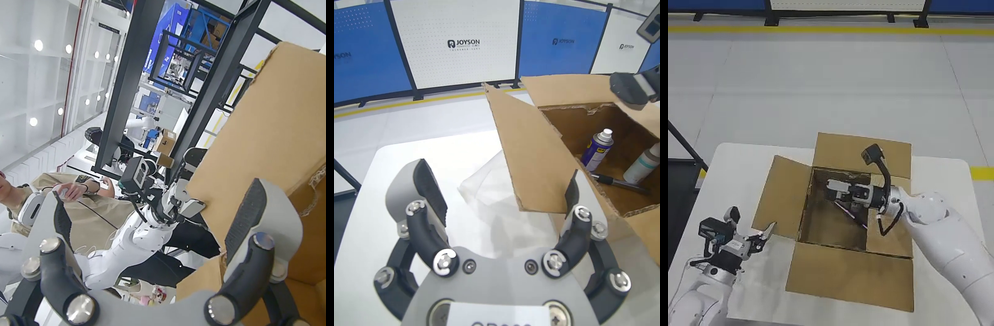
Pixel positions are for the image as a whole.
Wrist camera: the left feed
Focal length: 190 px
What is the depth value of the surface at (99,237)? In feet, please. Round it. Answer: 3
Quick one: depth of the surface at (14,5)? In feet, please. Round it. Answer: 11
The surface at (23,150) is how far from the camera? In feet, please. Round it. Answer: 15
